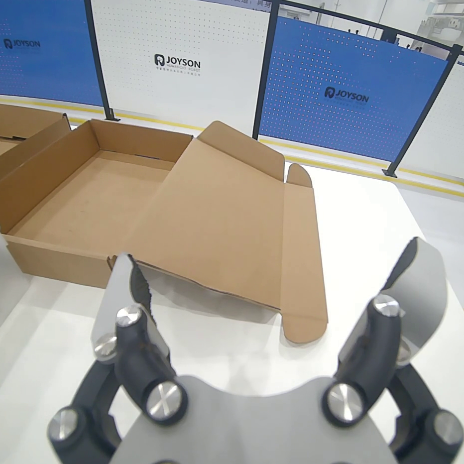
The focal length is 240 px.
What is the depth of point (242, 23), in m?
1.75
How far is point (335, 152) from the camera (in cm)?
244.4
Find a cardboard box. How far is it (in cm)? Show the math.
Location: (207, 210)
Edge pixels: (14, 169), (319, 248)
Size in the image = √((319 − 14)² + (248 − 169)²) = 315 px
Actual size ≈ 48.1 cm
Distance from the camera = focal length × actual size ÷ size in the image = 240 × 48.1 ÷ 315 = 36.6 cm
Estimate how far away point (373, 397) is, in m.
0.06
